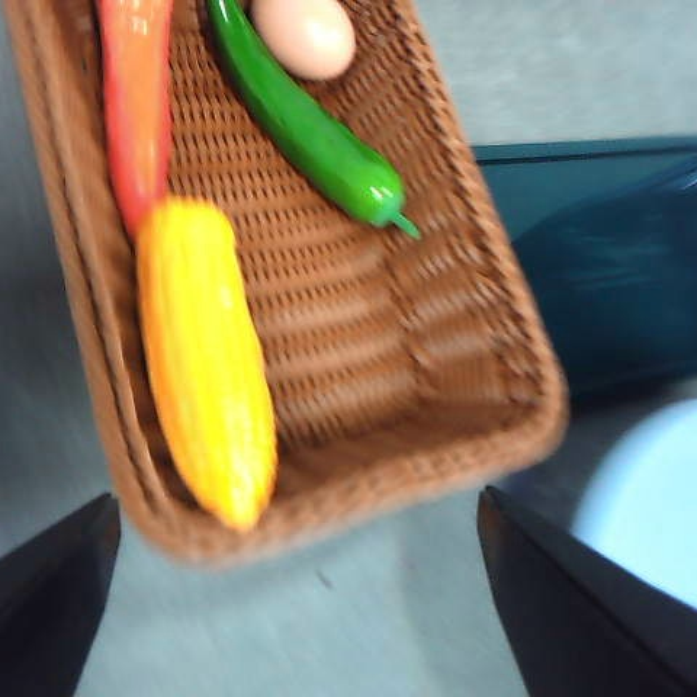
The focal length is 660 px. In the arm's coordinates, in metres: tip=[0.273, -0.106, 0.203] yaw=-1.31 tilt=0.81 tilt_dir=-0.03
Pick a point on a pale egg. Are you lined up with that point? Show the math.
Pale egg: pixel (302, 31)
Going straight down, the gripper lands at: (206, 568)
Error right in the picture ≈ 0.035 m
Error up in the picture ≈ 0.265 m
Picture right, in the arm's axes = (cos(yaw), sin(yaw)) = (cos(-1.31), sin(-1.31)) = (0.258, -0.966)
Picture up, in the arm's axes = (-sin(yaw), cos(yaw)) = (0.966, 0.258)
Move = error right × picture right + error up × picture up = 0.035 × (0.258, -0.966) + 0.265 × (0.966, 0.258) = (0.265, 0.035) m
Goal = tip + move = (0.273, -0.106) + (0.265, 0.035) = (0.538, -0.071) m
Length of the move = √(0.265² + 0.035²) = 0.267 m
Lined up (within 0.02 m)? 0.267 ≥ 0.02, so no
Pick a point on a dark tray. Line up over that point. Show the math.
Dark tray: pixel (617, 253)
Going straight down, the gripper lands at: (206, 568)
Error right in the picture ≈ 0.257 m
Error up in the picture ≈ 0.198 m
Picture right, in the arm's axes = (cos(yaw), sin(yaw)) = (cos(-1.31), sin(-1.31)) = (0.258, -0.966)
Picture up, in the arm's axes = (-sin(yaw), cos(yaw)) = (0.966, 0.258)
Move = error right × picture right + error up × picture up = 0.257 × (0.258, -0.966) + 0.198 × (0.966, 0.258) = (0.258, -0.197) m
Goal = tip + move = (0.273, -0.106) + (0.258, -0.197) = (0.531, -0.303) m
Length of the move = √(0.258² + (-0.197)²) = 0.325 m
Lined up already (within 0.02 m)? 0.325 ≥ 0.02, so no
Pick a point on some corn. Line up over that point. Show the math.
Corn: pixel (204, 356)
Going straight down, the gripper lands at: (206, 568)
Error right in the picture ≈ -0.007 m
Error up in the picture ≈ 0.075 m
Picture right, in the arm's axes = (cos(yaw), sin(yaw)) = (cos(-1.31), sin(-1.31)) = (0.258, -0.966)
Picture up, in the arm's axes = (-sin(yaw), cos(yaw)) = (0.966, 0.258)
Move = error right × picture right + error up × picture up = -0.007 × (0.258, -0.966) + 0.075 × (0.966, 0.258) = (0.071, 0.026) m
Goal = tip + move = (0.273, -0.106) + (0.071, 0.026) = (0.344, -0.080) m
Length of the move = √(0.071² + 0.026²) = 0.076 m
Lined up already (within 0.02 m)? 0.076 ≥ 0.02, so no
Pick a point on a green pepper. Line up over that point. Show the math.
Green pepper: pixel (307, 125)
Going straight down, the gripper lands at: (206, 568)
Error right in the picture ≈ 0.041 m
Error up in the picture ≈ 0.216 m
Picture right, in the arm's axes = (cos(yaw), sin(yaw)) = (cos(-1.31), sin(-1.31)) = (0.258, -0.966)
Picture up, in the arm's axes = (-sin(yaw), cos(yaw)) = (0.966, 0.258)
Move = error right × picture right + error up × picture up = 0.041 × (0.258, -0.966) + 0.216 × (0.966, 0.258) = (0.219, 0.016) m
Goal = tip + move = (0.273, -0.106) + (0.219, 0.016) = (0.492, -0.090) m
Length of the move = √(0.219² + 0.016²) = 0.220 m
Lined up already (within 0.02 m)? 0.220 ≥ 0.02, so no
